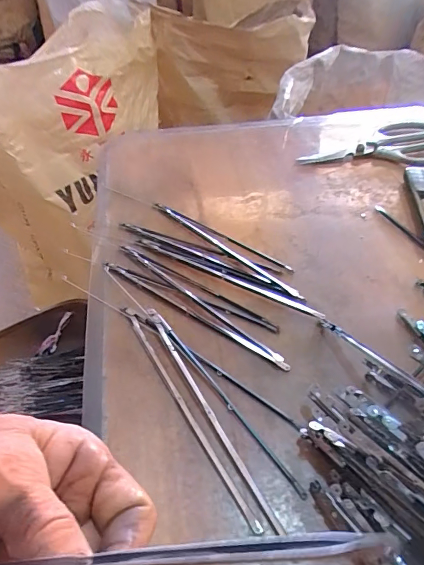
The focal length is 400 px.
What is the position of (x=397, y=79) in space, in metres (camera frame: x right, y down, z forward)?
(0.382, -0.418, 0.832)

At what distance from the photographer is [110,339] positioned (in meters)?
0.315

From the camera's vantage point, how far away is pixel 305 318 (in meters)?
0.323

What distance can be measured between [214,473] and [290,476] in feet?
0.147

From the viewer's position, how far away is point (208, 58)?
2.550 feet

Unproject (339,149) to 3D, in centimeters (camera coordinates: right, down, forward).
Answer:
(15.8, -16.6, 50.3)

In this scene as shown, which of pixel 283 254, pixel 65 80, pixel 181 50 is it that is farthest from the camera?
pixel 181 50

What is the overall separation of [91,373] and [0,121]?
0.500 metres

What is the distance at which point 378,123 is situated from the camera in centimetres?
53.7

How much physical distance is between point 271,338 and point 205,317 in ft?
0.179

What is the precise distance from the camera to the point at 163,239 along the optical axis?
390mm

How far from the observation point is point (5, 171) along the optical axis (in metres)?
0.706

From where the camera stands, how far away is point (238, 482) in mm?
238

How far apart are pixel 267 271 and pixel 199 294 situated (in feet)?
0.210

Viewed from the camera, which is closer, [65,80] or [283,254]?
[283,254]

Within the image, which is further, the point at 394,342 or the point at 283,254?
the point at 283,254

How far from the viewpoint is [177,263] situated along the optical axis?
36.9cm

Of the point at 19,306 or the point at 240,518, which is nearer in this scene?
the point at 240,518

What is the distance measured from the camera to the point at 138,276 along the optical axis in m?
0.358

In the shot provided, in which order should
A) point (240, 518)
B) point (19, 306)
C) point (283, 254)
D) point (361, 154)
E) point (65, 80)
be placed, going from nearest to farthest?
point (240, 518) → point (283, 254) → point (361, 154) → point (65, 80) → point (19, 306)

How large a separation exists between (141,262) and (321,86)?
67.2 centimetres

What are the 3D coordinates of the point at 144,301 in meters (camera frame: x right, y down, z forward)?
(-0.056, 0.016, 0.338)

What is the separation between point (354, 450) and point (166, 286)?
0.193 metres
